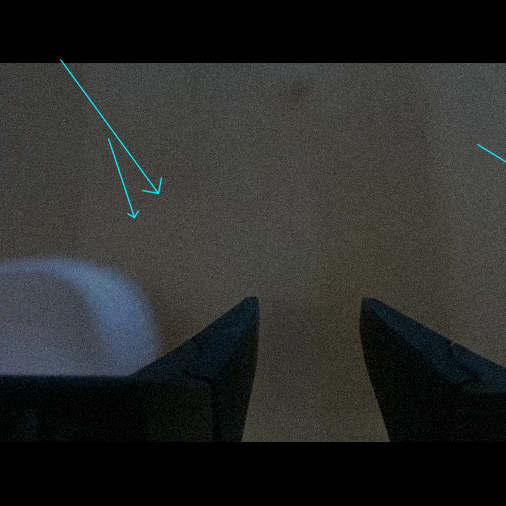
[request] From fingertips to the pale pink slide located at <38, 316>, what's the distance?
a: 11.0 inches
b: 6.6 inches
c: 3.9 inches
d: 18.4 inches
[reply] c
